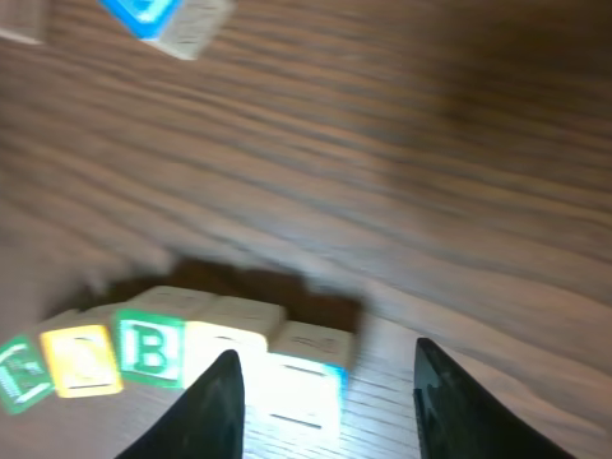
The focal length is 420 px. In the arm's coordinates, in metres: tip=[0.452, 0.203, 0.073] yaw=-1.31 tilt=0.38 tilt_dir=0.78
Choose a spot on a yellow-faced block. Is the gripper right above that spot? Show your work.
Yellow-faced block: pixel (78, 349)
Spot straight below the gripper: (353, 293)
Error right in the image ≈ -0.108 m
Error up in the image ≈ -0.022 m
Image right, in the arm's axes = (cos(yaw), sin(yaw)) = (cos(-1.31), sin(-1.31)) = (0.258, -0.966)
Image up, in the arm's axes = (-sin(yaw), cos(yaw)) = (0.966, 0.258)
Move = error right × image right + error up × image up = -0.108 × (0.258, -0.966) + (-0.022) × (0.966, 0.258) = (-0.049, 0.099) m
Goal = tip + move = (0.452, 0.203) + (-0.049, 0.099) = (0.403, 0.302) m
Length of the move = √((-0.049)² + 0.099²) = 0.110 m
Lined up (within 0.02 m)? 0.110 ≥ 0.02, so no
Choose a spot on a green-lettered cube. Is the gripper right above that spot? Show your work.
Green-lettered cube: pixel (12, 367)
Spot straight below the gripper: (353, 293)
Error right in the image ≈ -0.142 m
Error up in the image ≈ -0.033 m
Image right, in the arm's axes = (cos(yaw), sin(yaw)) = (cos(-1.31), sin(-1.31)) = (0.258, -0.966)
Image up, in the arm's axes = (-sin(yaw), cos(yaw)) = (0.966, 0.258)
Move = error right × image right + error up × image up = -0.142 × (0.258, -0.966) + (-0.033) × (0.966, 0.258) = (-0.069, 0.129) m
Goal = tip + move = (0.452, 0.203) + (-0.069, 0.129) = (0.383, 0.332) m
Length of the move = √((-0.069)² + 0.129²) = 0.146 m
Lined up (within 0.02 m)? 0.146 ≥ 0.02, so no
